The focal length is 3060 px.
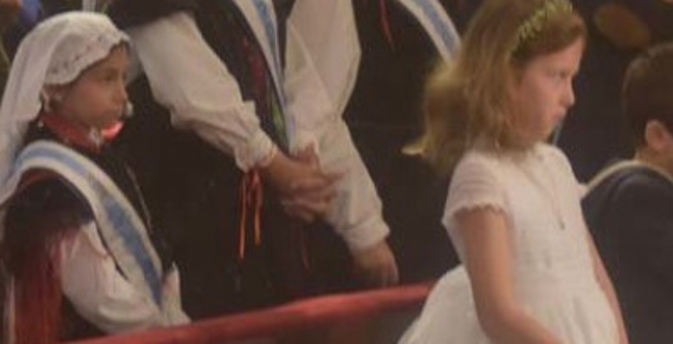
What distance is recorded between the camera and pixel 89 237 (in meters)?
6.39

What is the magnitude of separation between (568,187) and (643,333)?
0.49 m

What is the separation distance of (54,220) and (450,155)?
2.90 feet

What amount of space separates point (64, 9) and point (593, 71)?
1704 mm

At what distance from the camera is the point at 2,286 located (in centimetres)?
729

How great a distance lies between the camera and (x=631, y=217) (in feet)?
20.8

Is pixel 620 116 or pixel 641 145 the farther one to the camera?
pixel 620 116

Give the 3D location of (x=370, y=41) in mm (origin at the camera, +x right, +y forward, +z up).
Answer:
(79, 7200, 308)

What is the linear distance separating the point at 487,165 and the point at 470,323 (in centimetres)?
32

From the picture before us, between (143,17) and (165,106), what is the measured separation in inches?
8.0

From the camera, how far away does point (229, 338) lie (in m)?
6.28

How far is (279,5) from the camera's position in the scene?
7.05m

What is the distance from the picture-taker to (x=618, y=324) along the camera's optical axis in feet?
19.8

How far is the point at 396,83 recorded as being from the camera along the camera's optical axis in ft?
23.7

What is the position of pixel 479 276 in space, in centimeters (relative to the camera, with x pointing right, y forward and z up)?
(27, 589, -20)

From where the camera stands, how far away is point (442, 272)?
290 inches

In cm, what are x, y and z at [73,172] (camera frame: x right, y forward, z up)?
(-55, 639, 0)

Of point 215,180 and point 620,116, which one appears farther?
point 620,116

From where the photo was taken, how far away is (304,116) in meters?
6.98

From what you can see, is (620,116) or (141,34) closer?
(141,34)

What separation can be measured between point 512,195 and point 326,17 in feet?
4.22
